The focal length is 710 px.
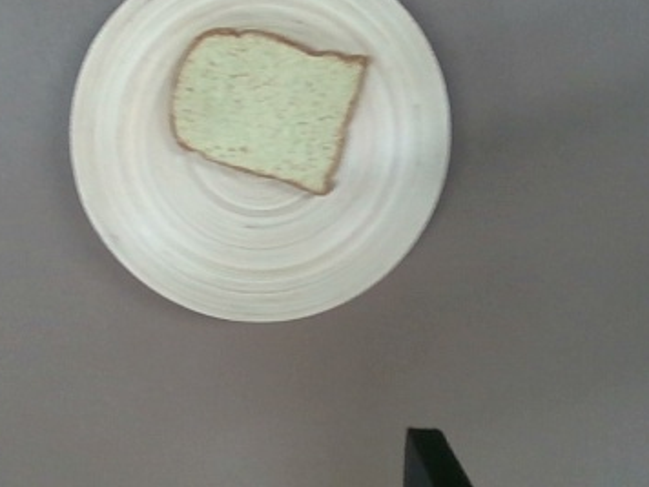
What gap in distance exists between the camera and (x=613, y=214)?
0.66 metres

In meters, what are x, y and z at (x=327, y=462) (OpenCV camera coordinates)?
(0.000, 0.207, 0.689)

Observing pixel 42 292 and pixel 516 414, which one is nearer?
pixel 42 292

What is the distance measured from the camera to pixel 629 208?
663mm

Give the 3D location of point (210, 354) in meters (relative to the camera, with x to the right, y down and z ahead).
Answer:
(-0.106, 0.101, 0.647)

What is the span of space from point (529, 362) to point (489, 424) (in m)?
0.07

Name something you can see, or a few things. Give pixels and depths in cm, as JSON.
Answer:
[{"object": "toast", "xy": [268, 110], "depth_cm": 56.3}, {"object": "plate", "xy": [144, 196], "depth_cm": 57.8}]

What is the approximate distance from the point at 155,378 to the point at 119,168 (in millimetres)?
202

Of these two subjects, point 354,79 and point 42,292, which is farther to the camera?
point 42,292

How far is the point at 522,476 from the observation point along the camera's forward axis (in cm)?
72.0

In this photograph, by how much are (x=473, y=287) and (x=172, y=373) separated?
0.936ft

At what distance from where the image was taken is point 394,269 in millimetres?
652

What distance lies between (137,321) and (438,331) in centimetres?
27.5

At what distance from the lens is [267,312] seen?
0.61m

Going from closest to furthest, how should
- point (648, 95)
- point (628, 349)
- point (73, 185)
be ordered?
point (73, 185) → point (648, 95) → point (628, 349)

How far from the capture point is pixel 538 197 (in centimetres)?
65.0

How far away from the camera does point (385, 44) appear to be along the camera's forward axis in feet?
1.85

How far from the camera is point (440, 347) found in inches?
26.58
